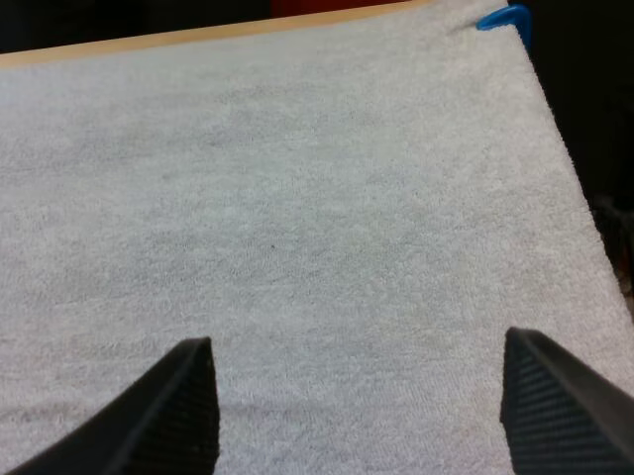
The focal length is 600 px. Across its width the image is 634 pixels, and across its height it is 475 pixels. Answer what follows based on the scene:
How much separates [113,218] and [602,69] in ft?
2.32

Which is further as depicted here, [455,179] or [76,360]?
[455,179]

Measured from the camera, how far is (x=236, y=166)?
1.704 ft

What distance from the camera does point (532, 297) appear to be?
38.6 centimetres

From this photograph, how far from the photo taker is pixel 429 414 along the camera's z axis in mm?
342

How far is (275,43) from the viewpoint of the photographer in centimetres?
65.8

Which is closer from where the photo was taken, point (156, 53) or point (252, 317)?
point (252, 317)

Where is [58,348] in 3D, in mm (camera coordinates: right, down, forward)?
(-179, 69, 411)

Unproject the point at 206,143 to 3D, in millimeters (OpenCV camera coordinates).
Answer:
(-107, -93, 548)

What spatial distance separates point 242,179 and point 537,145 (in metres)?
0.24

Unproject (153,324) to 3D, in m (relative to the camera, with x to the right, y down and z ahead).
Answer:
(-0.117, 0.053, 0.414)

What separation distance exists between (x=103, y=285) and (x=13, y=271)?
0.08 m

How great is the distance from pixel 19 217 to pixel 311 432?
0.33 metres

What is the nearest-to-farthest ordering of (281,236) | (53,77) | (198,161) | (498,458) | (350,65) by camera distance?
(498,458), (281,236), (198,161), (350,65), (53,77)

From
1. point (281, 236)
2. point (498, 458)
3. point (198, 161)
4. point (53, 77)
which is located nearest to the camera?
point (498, 458)

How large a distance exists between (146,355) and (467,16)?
18.75 inches

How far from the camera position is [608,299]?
1.239 ft

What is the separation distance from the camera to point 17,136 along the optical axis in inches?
23.63

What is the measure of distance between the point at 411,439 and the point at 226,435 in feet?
0.35

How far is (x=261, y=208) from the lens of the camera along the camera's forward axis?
0.48 meters

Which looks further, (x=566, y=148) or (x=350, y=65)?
(x=350, y=65)

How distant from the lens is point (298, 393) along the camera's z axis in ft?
1.19

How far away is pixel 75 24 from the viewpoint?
2.538 feet
